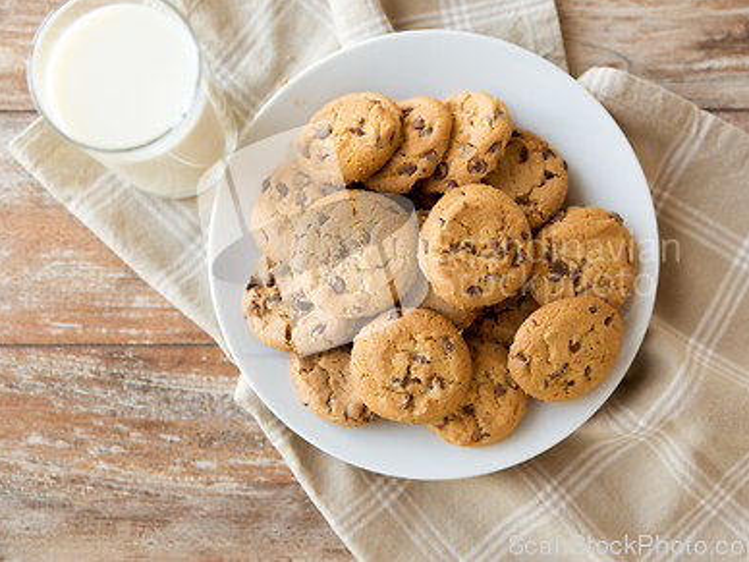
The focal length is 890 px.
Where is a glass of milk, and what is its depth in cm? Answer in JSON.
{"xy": [132, 89], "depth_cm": 41.6}
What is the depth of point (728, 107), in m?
0.509
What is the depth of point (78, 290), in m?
0.505
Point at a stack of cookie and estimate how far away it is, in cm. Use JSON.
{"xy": [433, 267], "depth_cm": 42.3}
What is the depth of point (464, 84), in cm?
46.4
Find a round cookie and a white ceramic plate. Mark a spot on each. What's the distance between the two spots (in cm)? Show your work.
Round cookie: at (356, 253), depth ≈ 43.3 cm
White ceramic plate: at (433, 78), depth ≈ 46.4 cm
Offset across the image ≈ 9.9 cm
Depth offset = 46.4 - 43.3 = 3.1 cm
Distance = sqrt(offset across the image^2 + depth offset^2) = sqrt(9.9^2 + 3.1^2) = 10.4 cm
